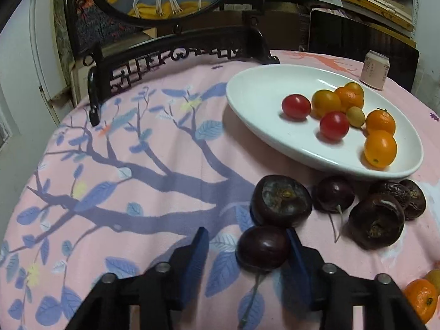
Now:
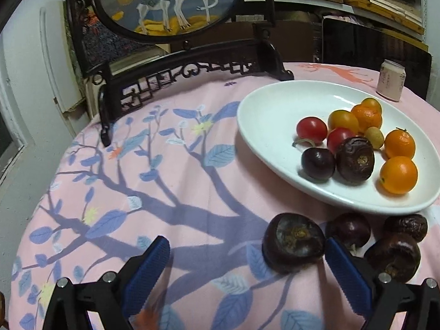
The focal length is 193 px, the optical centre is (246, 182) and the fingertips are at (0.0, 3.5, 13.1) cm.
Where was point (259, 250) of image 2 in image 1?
[247, 211]
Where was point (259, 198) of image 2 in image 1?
[247, 164]
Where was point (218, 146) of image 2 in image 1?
[208, 122]
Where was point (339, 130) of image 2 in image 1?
[322, 109]
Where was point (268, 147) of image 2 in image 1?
[255, 118]
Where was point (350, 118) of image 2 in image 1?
[332, 98]
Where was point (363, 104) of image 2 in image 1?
[346, 87]
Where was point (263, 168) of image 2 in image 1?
[251, 137]
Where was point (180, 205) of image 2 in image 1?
[171, 173]
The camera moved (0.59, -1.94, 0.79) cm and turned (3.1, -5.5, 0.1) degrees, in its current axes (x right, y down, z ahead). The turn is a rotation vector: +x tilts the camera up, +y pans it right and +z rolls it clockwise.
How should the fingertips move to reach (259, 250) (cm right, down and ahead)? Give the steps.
In image 1: (247, 211)
Lens distortion: too large to triangulate
Depth ~ 12.8 cm
Right of the camera ~ 0.9 cm
Down from the camera ~ 4.8 cm
From the fingertips = (right, down, depth) - fingertips = (0.9, 4.8, 12.8) - (0.0, 3.5, 13.1) = (0.9, 1.3, -0.3) cm
Between the fingers? maybe
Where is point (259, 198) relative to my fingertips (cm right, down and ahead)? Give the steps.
In image 1: (247, 164)
Lens distortion: small
Corrected for the turn = (247, 164) rotated by (-3.1, 5.5, -0.1) degrees = (266, 174)
Disparity in y = 174 - 198 = -24 px
Pixels from centre = 174 - 182 = -8 px
Depth = (focal length * move down - pixels from centre * move ahead) / disparity = (193 * (-1.94) - (-8) * 0.79) / (-24) = (-374.42 - (-6.32)) / (-24) = -368.1 / (-24) = 15.3 cm
Right of the camera = (x - centre x) * depth / focal length = (259 - 246) * 15.3 / 193 = 1.0 cm
Down from the camera = (y - centre y) * depth / focal length = (198 - 182) * 15.3 / 193 = 1.3 cm
From the fingertips = (right, down, depth) - fingertips = (1.0, 1.3, 15.3) - (0.0, 3.5, 13.1) = (1.0, -2.2, 2.2) cm
Between the fingers? no
